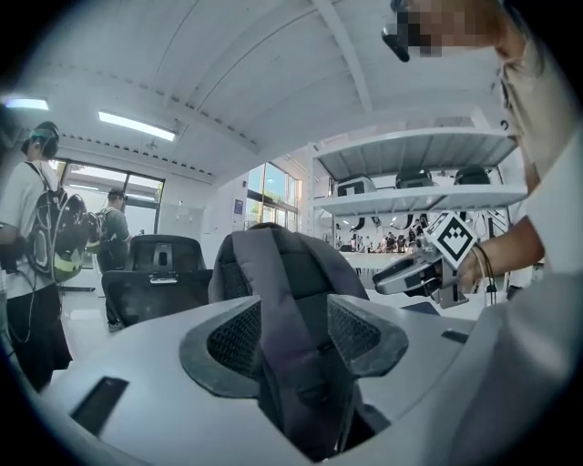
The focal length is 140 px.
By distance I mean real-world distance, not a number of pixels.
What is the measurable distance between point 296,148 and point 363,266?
196.5cm

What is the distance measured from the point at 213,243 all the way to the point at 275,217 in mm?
3120

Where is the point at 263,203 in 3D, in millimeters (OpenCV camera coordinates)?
(-1231, -1153, 5286)

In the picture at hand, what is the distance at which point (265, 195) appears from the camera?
17.632 feet

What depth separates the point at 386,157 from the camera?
0.991m

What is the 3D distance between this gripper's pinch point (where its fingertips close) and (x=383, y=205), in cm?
113.3

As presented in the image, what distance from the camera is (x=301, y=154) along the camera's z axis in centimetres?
537.4

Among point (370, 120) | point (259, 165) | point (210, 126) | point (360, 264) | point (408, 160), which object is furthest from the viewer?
point (259, 165)

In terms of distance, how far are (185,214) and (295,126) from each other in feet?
9.205

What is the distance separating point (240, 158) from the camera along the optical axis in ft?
8.681

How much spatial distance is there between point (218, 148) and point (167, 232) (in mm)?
1982

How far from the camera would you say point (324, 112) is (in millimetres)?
1520

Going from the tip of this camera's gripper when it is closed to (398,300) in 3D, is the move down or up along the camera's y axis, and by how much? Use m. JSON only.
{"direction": "down", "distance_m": 0.525}

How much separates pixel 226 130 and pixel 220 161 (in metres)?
1.150

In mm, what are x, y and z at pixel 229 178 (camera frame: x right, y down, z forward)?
(-1631, -1336, 3097)

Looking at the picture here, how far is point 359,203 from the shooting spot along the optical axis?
907 mm

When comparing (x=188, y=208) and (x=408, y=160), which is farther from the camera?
(x=188, y=208)

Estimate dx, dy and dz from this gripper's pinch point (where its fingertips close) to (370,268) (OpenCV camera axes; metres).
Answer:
(0.450, 0.163, 0.655)

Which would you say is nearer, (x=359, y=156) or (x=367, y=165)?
(x=359, y=156)

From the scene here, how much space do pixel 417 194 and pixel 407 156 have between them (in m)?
0.578

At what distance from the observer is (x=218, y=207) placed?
3.553m

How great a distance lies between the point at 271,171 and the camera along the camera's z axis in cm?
567.9

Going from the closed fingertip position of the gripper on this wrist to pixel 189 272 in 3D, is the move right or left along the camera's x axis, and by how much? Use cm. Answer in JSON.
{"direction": "left", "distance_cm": 40.7}

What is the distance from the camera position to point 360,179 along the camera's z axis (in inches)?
39.18

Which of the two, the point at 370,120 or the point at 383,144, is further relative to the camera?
the point at 370,120

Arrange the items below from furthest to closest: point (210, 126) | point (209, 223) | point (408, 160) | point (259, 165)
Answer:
point (209, 223) → point (259, 165) → point (210, 126) → point (408, 160)

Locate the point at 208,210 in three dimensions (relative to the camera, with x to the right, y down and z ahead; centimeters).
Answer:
(-210.4, -53.2, 299.9)
